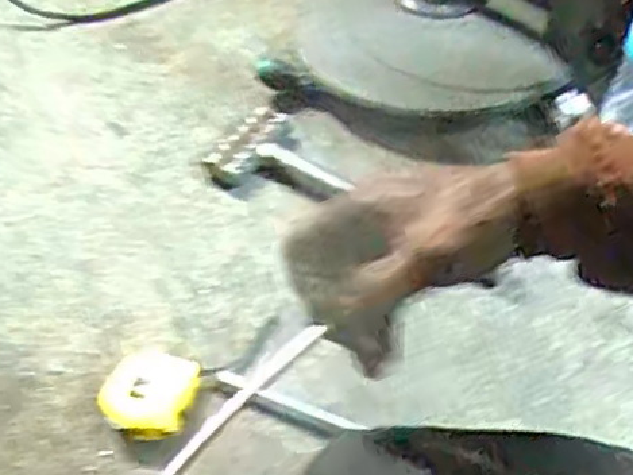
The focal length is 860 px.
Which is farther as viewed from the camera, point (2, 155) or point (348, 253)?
point (2, 155)

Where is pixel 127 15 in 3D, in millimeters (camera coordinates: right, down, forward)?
(-240, -282, 1080)

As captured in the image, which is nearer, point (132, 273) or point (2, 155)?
point (132, 273)

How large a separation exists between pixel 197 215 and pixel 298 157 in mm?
125

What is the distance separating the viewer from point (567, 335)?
2.588ft

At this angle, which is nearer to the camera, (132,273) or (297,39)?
(132,273)

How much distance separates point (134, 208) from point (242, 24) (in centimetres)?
30.8

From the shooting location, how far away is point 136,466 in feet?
2.352

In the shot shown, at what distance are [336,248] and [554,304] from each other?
0.422 metres

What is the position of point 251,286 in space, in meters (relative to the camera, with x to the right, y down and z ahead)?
(-0.063, 0.048, 0.831)

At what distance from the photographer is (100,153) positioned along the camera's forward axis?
937mm

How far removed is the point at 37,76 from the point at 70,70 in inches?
1.57

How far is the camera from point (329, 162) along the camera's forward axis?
91.6 centimetres

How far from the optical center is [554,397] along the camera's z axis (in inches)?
29.72

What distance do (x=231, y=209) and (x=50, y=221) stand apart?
189 mm

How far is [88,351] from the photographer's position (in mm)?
789

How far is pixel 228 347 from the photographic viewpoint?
78.8 cm

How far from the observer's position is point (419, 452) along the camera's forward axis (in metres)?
0.455

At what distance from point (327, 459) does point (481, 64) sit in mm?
581

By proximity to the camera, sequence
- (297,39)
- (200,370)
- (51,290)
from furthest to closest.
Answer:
(297,39) → (51,290) → (200,370)

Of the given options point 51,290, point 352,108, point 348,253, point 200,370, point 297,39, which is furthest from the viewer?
point 297,39

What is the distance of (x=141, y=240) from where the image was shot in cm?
86.6

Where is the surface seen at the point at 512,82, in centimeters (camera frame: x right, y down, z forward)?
(20.8, -16.5, 92.7)
